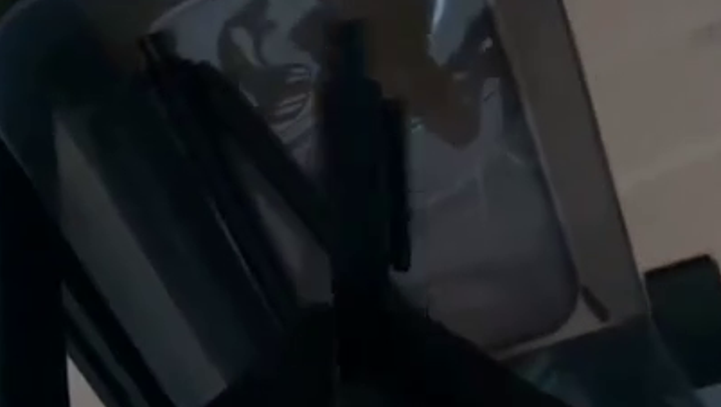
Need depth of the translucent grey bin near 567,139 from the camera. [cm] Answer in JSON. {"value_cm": 22.7}
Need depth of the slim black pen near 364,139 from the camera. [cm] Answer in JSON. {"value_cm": 8.8}
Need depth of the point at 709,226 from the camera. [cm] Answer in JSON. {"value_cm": 24.3}
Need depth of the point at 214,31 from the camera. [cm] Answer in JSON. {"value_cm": 20.9}
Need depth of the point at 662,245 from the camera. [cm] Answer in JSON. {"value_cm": 24.6}
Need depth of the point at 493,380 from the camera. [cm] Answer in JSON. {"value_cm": 7.4}
